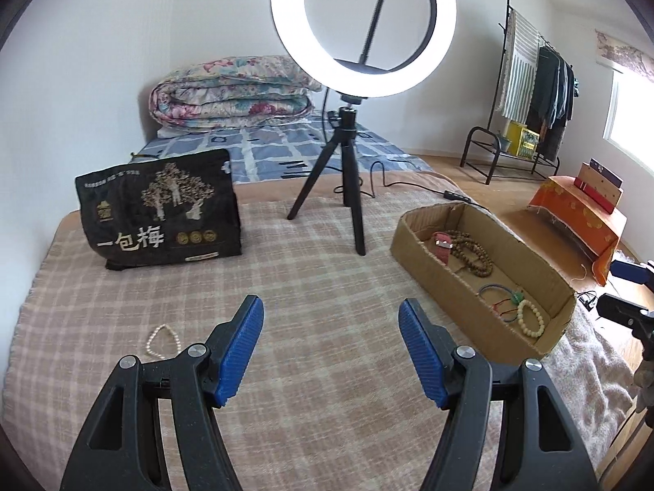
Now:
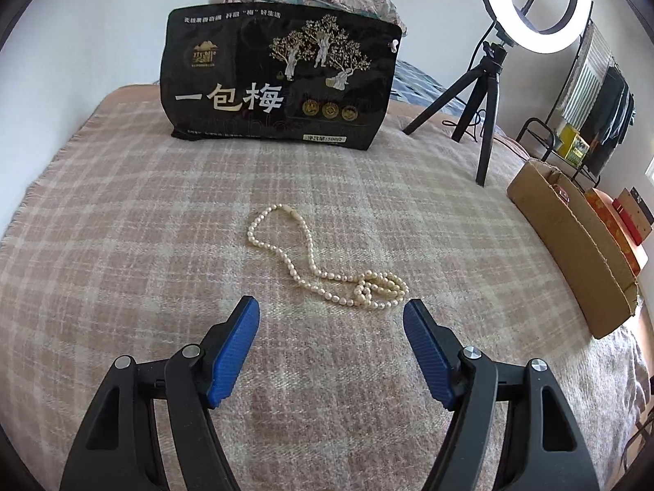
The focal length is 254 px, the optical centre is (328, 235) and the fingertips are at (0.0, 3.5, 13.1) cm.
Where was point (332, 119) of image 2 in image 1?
[199, 243]
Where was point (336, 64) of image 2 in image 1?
[189, 199]
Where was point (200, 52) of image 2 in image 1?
[101, 209]
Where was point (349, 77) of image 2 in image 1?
[201, 207]
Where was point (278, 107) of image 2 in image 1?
[162, 241]
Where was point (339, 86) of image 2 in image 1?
[196, 216]
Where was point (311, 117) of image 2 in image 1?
[185, 245]
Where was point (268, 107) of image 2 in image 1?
[155, 243]
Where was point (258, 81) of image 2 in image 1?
[143, 225]
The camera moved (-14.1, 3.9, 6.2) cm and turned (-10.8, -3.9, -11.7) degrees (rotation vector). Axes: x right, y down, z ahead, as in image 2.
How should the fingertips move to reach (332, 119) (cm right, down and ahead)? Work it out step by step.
Same point in image 1: (199, 243)
Lens distortion: too large to triangulate
Depth ~ 23.9 cm
Right of the camera ~ 0.4 cm
Down from the camera ~ -11.8 cm
Offset = (right, down, depth) - fingertips = (0.4, -11.8, 23.9) - (0.0, 3.5, 13.1) = (0.4, -15.3, 10.8) cm
Between the fingers? no
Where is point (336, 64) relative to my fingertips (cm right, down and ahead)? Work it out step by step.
Same point in image 1: (189, 199)
Lens distortion: too large to triangulate
Depth ~ 20.5 cm
Right of the camera ~ 0.7 cm
Down from the camera ~ -16.5 cm
Offset = (right, down, depth) - fingertips = (0.7, -16.5, 20.5) - (0.0, 3.5, 13.1) = (0.7, -20.0, 7.4) cm
Between the fingers? no
